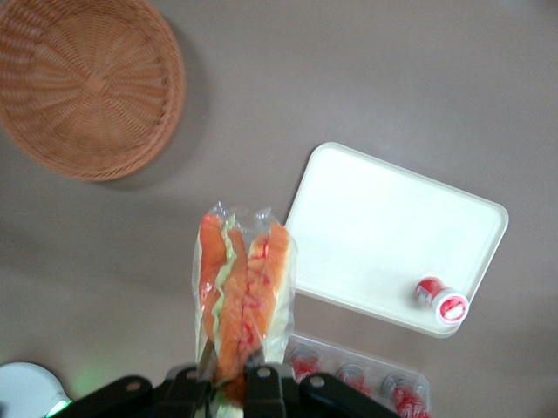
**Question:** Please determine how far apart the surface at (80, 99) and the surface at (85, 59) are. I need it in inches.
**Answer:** 2.4

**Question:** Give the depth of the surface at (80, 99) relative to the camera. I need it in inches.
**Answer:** 21.0

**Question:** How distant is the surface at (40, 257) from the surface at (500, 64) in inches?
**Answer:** 33.4

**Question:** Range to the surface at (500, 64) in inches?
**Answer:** 21.9

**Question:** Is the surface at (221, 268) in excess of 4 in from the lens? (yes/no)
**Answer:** yes

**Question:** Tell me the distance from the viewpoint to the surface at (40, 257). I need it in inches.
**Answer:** 23.1

